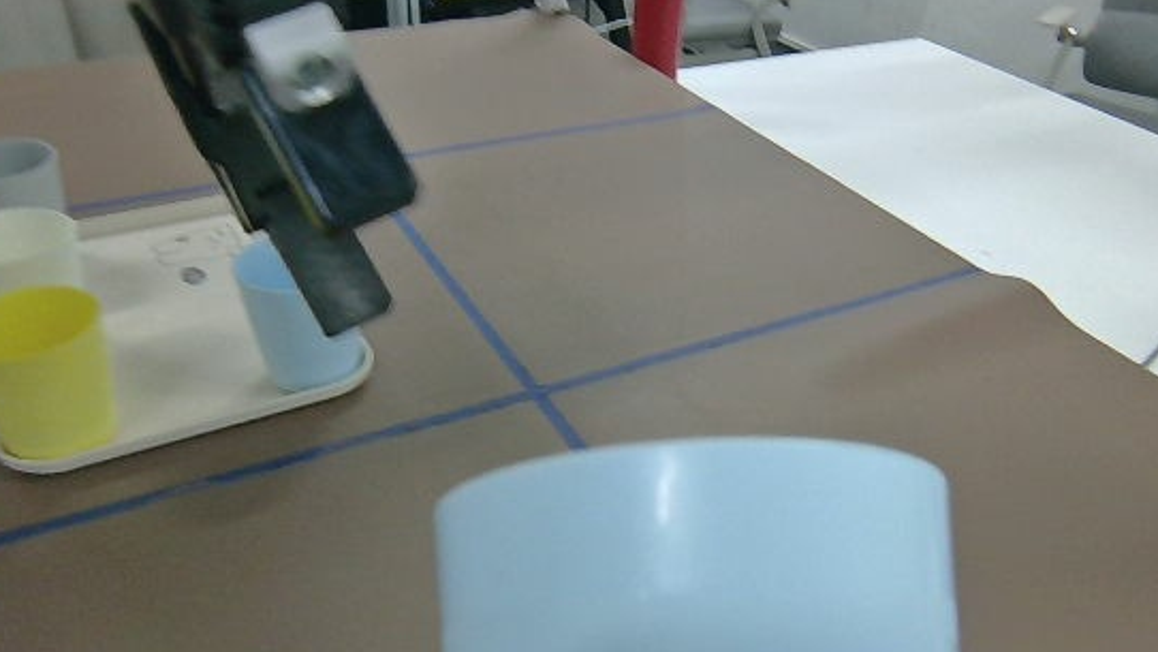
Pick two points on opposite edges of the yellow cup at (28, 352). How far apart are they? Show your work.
Physical size ≈ 9.8 cm
Opposite edges: (13, 291), (55, 459)
Size in pixels = √((55 - 13)² + (459 - 291)²) = 173 px
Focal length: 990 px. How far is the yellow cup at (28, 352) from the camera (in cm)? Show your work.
Depth = focal length × physical size / size in pixels = 990 × 9.8 / 173 = 56.1 cm
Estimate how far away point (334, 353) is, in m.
0.618
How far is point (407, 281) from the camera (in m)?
0.753
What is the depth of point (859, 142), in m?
1.293
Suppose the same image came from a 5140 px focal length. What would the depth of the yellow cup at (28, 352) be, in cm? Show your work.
Depth = focal length × physical size / size in pixels = 5140 × 9.8 / 173 = 291.2 cm
